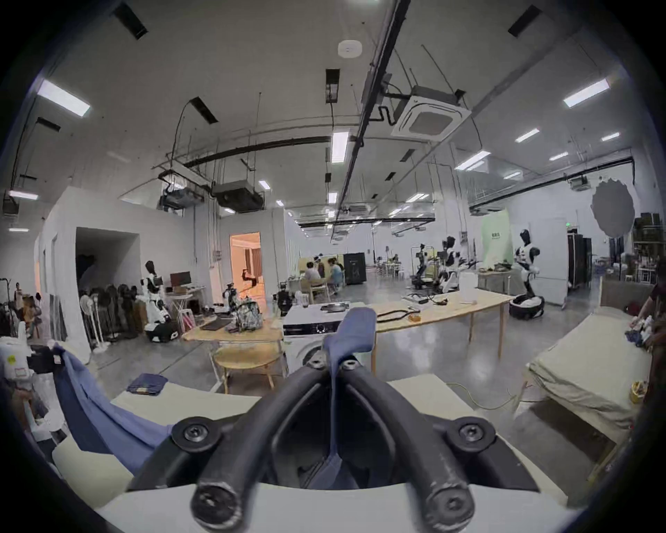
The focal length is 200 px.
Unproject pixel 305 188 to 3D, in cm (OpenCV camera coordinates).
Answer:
(-136.4, -382.2, 910.1)

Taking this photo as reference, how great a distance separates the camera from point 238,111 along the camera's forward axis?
3637mm

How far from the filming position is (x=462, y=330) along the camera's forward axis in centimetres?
265.1

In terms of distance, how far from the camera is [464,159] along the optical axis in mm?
5681

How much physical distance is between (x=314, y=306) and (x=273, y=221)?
504.5cm

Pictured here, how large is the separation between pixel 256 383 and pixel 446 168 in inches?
301.36

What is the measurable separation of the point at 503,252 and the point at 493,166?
17.423 ft

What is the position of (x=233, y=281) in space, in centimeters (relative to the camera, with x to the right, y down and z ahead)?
(-344.2, 52.1, 627.7)

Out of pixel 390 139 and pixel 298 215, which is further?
pixel 298 215

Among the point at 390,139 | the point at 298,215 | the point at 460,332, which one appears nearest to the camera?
the point at 460,332

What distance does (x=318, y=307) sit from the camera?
1.841 metres

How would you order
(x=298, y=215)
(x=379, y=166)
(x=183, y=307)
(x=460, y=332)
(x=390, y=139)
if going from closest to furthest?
(x=460, y=332) → (x=183, y=307) → (x=390, y=139) → (x=379, y=166) → (x=298, y=215)

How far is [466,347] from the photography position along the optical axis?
82.78 inches

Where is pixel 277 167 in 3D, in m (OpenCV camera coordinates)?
(-2.247, -4.013, 7.129)

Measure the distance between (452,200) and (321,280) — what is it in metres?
5.139

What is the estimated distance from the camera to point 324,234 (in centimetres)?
870.3

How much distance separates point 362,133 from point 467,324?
401.8 cm

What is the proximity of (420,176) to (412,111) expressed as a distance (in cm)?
534.5

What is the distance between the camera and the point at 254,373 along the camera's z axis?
2030 mm

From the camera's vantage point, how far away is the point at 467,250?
5607 millimetres

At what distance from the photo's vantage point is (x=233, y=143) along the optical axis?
14.978ft

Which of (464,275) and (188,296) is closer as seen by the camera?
(464,275)

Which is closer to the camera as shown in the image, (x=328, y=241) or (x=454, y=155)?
(x=454, y=155)
